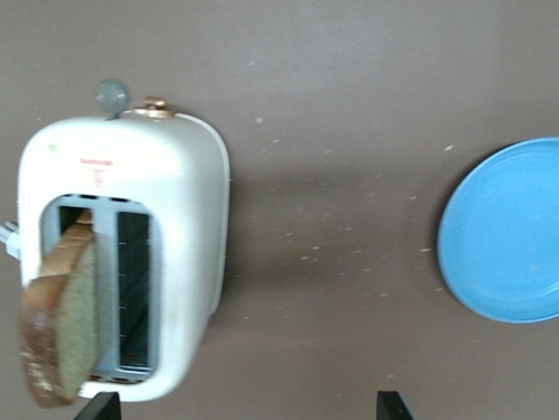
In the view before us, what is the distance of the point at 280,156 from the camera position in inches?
17.94

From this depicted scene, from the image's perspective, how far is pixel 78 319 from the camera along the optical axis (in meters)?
0.290

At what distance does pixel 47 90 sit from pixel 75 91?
0.094 ft

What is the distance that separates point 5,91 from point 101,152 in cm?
23.5

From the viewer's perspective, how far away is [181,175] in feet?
0.994

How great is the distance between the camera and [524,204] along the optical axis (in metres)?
0.458

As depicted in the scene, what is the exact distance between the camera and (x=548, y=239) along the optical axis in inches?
18.34

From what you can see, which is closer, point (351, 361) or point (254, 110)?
point (254, 110)

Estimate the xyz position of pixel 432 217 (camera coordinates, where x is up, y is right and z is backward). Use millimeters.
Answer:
(-9, 165, -468)

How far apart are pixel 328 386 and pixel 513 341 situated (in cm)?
22.6

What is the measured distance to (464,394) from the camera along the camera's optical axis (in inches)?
20.37

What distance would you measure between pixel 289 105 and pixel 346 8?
10.5 cm

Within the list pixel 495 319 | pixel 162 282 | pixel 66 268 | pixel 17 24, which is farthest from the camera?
pixel 495 319

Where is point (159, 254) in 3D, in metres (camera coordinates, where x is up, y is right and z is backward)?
(-0.032, -0.086, -0.310)

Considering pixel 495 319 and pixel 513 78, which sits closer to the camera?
pixel 513 78

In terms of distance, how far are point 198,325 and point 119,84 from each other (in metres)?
0.198

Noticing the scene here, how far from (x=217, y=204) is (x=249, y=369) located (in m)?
0.229

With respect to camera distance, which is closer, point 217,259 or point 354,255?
point 217,259

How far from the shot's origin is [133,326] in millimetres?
349

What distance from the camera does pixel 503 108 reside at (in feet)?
1.450

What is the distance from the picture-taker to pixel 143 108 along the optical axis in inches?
15.91

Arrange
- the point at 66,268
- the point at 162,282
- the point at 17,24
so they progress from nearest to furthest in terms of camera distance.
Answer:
the point at 66,268
the point at 162,282
the point at 17,24

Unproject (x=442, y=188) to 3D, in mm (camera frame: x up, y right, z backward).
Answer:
(22, 172, -461)
